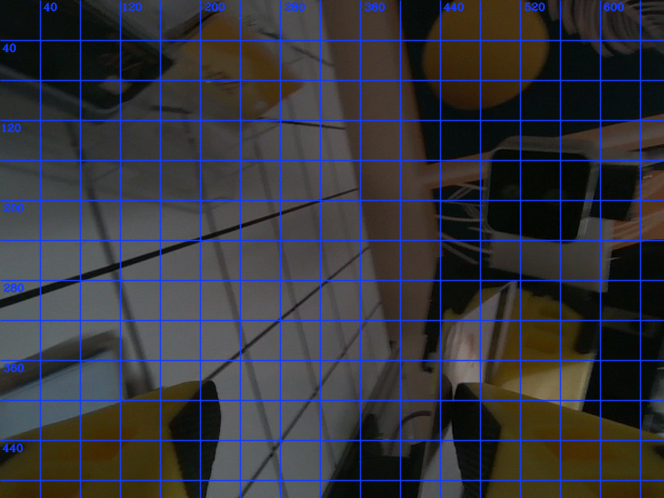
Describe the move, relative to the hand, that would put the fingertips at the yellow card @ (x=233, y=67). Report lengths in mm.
From the current fingertip position, the yellow card @ (x=233, y=67) is reached by moving 59 millimetres to the left, 62 millimetres up and 193 millimetres forward.
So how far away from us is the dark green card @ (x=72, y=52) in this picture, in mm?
The distance from the camera to the dark green card @ (x=72, y=52) is 174 millimetres.
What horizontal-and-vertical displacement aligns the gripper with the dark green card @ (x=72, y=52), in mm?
For a straight-on approach to the dark green card @ (x=72, y=52), shift the end effector 112 millimetres to the left and 71 millimetres up.
